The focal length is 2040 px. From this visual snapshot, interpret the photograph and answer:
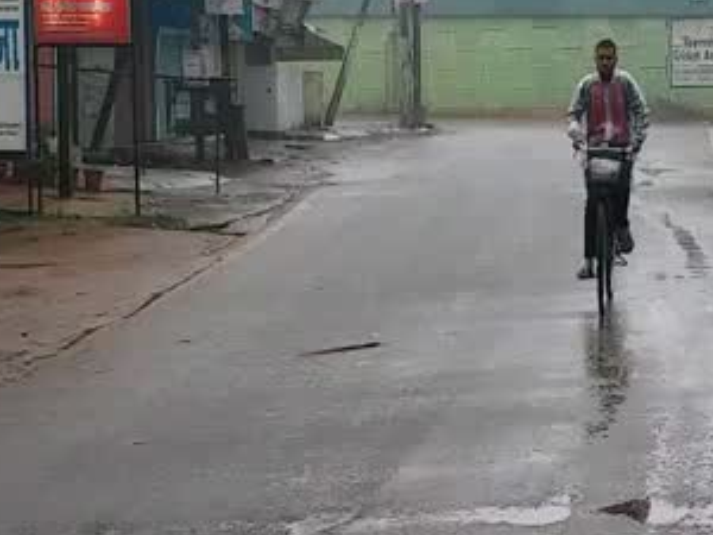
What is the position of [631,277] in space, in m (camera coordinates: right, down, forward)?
(2.39, 0.08, 17.73)

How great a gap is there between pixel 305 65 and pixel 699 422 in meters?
56.0

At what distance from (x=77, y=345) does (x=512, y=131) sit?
4360 centimetres

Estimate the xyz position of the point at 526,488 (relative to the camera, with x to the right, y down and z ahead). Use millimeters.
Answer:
(744, 971, 8964)

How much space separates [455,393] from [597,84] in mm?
4003

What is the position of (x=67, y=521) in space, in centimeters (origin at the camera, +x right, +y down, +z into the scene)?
(-120, 106, 874)

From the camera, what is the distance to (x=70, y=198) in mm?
28789

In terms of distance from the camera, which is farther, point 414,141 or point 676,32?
point 676,32

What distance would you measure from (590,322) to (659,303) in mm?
1262

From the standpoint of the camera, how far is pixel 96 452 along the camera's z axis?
1038cm

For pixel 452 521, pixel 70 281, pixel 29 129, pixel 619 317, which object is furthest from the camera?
pixel 29 129

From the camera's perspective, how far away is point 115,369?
526 inches

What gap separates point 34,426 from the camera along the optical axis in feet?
37.1

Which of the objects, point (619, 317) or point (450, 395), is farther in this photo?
point (619, 317)

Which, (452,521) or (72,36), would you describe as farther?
(72,36)

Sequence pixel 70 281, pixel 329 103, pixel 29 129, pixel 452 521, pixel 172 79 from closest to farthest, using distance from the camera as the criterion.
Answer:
pixel 452 521, pixel 70 281, pixel 29 129, pixel 172 79, pixel 329 103

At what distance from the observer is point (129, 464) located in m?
10.0

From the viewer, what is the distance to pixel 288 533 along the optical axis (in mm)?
8302

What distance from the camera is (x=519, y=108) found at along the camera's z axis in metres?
73.2

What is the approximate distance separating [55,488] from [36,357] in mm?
4620

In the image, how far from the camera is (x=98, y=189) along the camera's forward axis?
3088cm

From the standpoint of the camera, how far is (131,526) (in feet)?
28.1

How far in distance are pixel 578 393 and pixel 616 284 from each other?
578 centimetres
